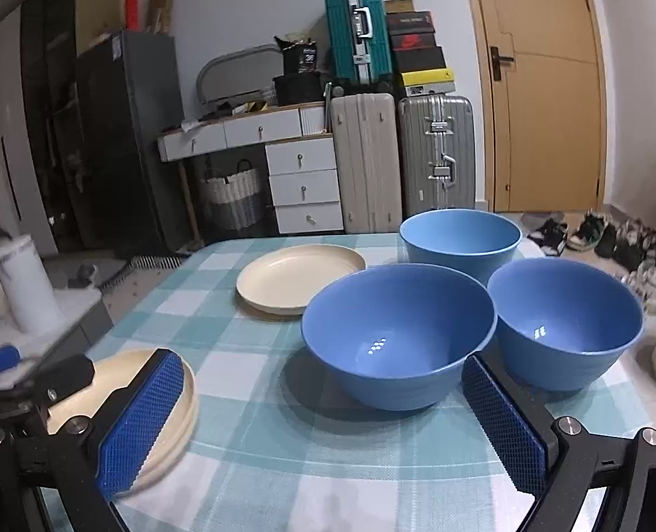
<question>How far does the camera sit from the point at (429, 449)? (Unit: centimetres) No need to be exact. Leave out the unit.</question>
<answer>23</answer>
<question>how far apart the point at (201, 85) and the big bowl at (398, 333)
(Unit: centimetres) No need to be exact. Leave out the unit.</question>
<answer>212</answer>
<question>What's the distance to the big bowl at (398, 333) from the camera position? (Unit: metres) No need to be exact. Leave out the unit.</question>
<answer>0.34</answer>
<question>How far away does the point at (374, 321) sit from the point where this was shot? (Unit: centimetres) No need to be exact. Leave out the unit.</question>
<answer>34</answer>
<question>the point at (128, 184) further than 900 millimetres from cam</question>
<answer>Yep.</answer>
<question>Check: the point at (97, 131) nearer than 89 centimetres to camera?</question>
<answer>Nope.</answer>
